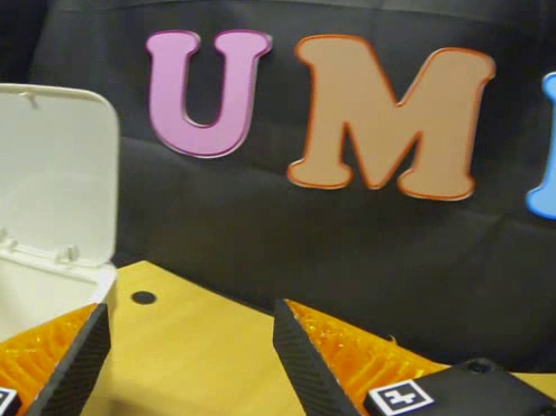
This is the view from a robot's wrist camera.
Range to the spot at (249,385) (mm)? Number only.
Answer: 545
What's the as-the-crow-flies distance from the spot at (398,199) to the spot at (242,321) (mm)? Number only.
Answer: 419
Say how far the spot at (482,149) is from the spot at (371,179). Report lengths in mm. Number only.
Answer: 238
